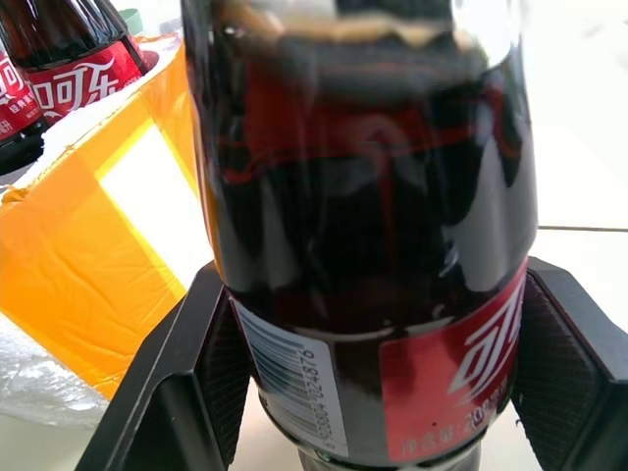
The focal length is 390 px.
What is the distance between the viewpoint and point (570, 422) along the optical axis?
59 mm

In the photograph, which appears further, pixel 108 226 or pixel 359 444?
pixel 108 226

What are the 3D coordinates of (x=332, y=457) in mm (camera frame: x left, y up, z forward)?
(-4, -38, 64)

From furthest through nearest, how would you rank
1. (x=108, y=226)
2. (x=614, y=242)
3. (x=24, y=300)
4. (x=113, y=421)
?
(x=614, y=242) > (x=108, y=226) > (x=24, y=300) > (x=113, y=421)

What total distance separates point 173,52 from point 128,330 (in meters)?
0.109

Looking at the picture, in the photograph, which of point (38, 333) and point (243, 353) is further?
point (38, 333)

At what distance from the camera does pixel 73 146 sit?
110 millimetres

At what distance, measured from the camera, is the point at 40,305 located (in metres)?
0.104

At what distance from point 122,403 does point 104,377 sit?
8.8cm

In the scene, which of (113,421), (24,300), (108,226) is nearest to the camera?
(113,421)

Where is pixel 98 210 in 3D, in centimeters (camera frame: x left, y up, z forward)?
(6.6, 0.7, 11.9)

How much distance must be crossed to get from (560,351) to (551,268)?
0.017 meters

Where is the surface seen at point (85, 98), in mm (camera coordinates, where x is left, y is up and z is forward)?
(85, 51, 144)

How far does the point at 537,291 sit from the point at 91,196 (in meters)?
0.119

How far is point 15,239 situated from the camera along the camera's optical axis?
95mm

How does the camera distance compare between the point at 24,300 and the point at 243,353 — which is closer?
the point at 243,353

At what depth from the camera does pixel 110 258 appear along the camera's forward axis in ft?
0.406

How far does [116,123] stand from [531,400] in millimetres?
135

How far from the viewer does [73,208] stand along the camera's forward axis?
0.110 meters

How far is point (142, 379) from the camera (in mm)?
56

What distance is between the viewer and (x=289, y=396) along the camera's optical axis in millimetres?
61

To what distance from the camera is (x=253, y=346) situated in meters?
0.062
